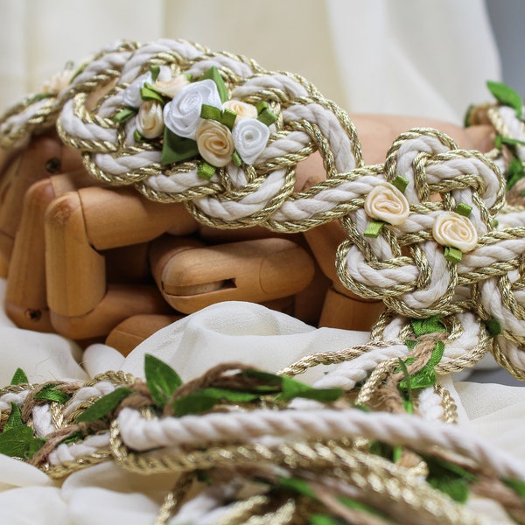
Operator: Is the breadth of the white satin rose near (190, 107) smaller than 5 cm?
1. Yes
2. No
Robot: 1.
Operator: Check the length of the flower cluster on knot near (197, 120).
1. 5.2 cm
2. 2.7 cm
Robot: 1.
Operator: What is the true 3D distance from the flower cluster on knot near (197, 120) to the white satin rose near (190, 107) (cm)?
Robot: 0.5 cm
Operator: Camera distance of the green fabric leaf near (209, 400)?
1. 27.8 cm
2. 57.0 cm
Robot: 1.
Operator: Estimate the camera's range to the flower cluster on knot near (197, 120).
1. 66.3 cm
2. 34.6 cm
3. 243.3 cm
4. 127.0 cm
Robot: 2.
